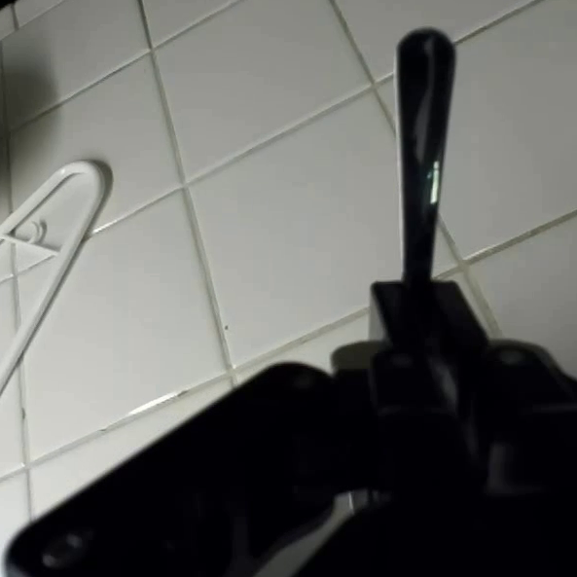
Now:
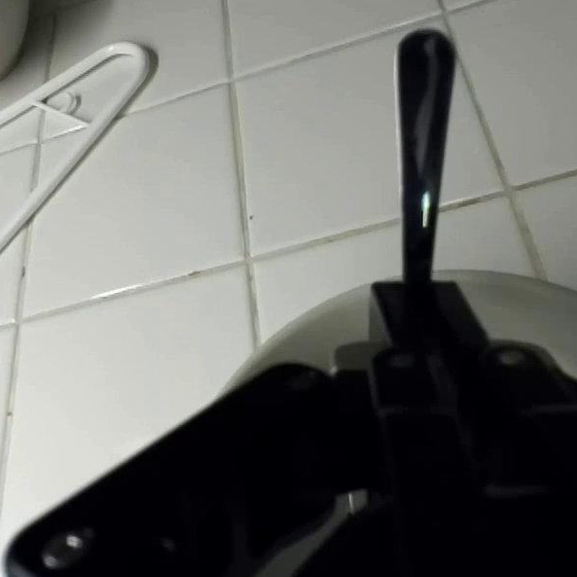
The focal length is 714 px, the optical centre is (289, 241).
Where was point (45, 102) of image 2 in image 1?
[12, 234]
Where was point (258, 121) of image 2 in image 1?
[217, 223]
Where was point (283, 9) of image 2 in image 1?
[221, 101]
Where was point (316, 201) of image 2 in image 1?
[285, 301]
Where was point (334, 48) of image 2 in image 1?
[276, 136]
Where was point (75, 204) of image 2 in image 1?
[60, 336]
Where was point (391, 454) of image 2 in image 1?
on the gripper
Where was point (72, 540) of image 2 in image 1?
on the gripper
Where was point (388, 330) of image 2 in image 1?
on the gripper
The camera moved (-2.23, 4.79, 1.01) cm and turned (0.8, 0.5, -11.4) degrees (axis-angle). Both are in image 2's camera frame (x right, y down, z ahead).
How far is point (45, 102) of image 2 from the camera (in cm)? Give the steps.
Match in image 1: (12, 234)
Lens distortion: small
Without the rotation = (12, 234) rotated by (-0.8, -0.5, 11.4) degrees = (11, 189)
Shift in y = 189 - 102 = 87 px
Pixels from centre = 189 - 241 = -52 px
Depth = (focal length · move down - pixels from centre · move ahead) / shift = (714 · 4.79 - (-52) · 1.01) / 87 = (3420.06 - (-52.52)) / 87 = 3472.58 / 87 = 39.9 cm
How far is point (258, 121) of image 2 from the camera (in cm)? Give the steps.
Match in image 1: (217, 223)
Lens distortion: small
Without the rotation = (217, 223) rotated by (-0.8, -0.5, 11.4) degrees = (215, 218)
Shift in y = 218 - 121 = 97 px
Pixels from centre = 218 - 241 = -23 px
Depth = (focal length · move down - pixels from centre · move ahead) / shift = (714 · 4.79 - (-23) · 1.01) / 97 = (3420.06 - (-23.23)) / 97 = 3443.29 / 97 = 35.5 cm
